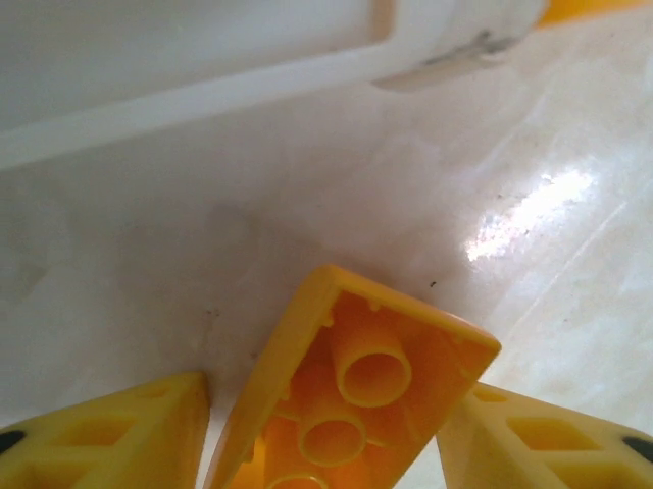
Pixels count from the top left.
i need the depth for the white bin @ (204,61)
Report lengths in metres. 0.066 m.
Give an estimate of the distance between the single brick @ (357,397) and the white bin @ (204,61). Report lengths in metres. 0.062 m.
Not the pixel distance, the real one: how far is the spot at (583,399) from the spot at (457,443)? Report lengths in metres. 0.049 m.
